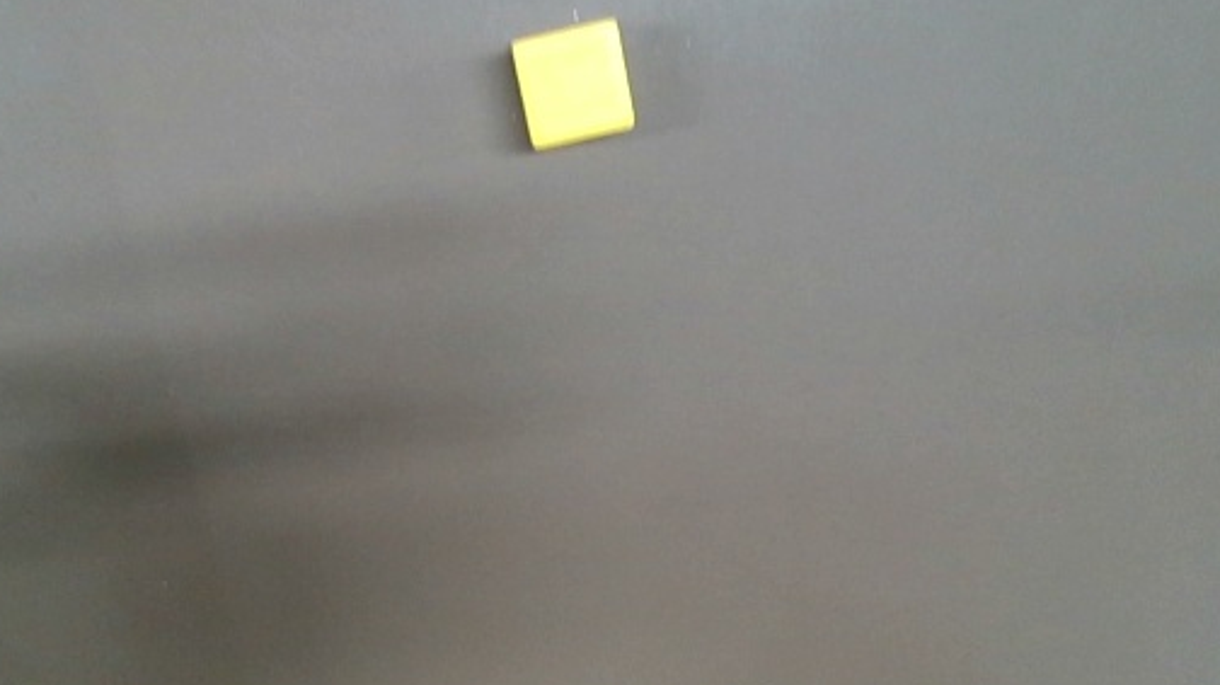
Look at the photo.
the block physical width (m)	0.051
